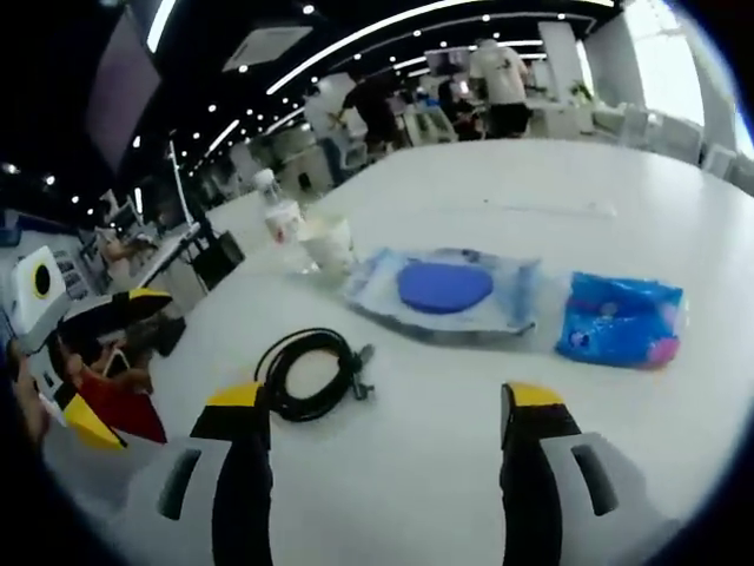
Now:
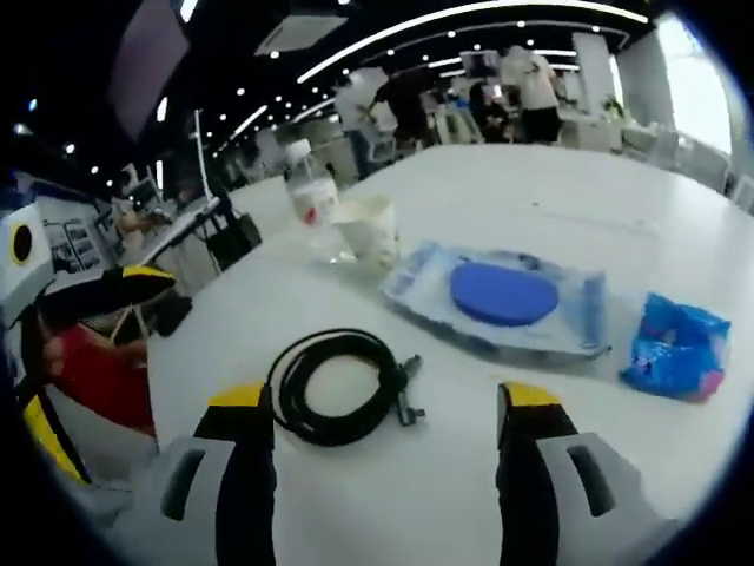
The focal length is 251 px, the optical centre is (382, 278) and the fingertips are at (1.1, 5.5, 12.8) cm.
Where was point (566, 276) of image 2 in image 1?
[500, 265]
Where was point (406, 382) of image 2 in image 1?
[361, 366]
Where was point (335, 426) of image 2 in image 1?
[306, 404]
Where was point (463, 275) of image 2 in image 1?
[410, 274]
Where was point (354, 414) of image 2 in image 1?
[320, 394]
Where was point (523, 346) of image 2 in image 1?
[455, 329]
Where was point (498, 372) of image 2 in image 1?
[436, 352]
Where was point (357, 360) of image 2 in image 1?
[323, 352]
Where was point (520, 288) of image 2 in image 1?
[458, 280]
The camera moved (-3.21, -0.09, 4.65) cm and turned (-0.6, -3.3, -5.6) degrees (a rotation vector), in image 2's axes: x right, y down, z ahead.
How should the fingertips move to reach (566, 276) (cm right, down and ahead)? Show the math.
In image 1: (500, 265)
Lens distortion: too large to triangulate
Estimated depth ≈ 19.9 cm
Right of the camera ≈ 18.2 cm
Down from the camera ≈ -0.2 cm
From the fingertips = (right, down, depth) - fingertips = (18.2, -0.2, 19.9) - (1.1, 5.5, 12.8) = (17.1, -5.7, 7.1) cm
Would closing now pinch that exact spot? no
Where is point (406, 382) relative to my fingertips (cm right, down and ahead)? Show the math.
In image 1: (361, 366)
Lens distortion: too large to triangulate
Estimated depth ≈ 16.8 cm
Right of the camera ≈ 1.8 cm
Down from the camera ≈ 7.4 cm
From the fingertips = (right, down, depth) - fingertips = (1.8, 7.4, 16.8) - (1.1, 5.5, 12.8) = (0.7, 1.9, 4.0) cm
Would closing now pinch that exact spot? no
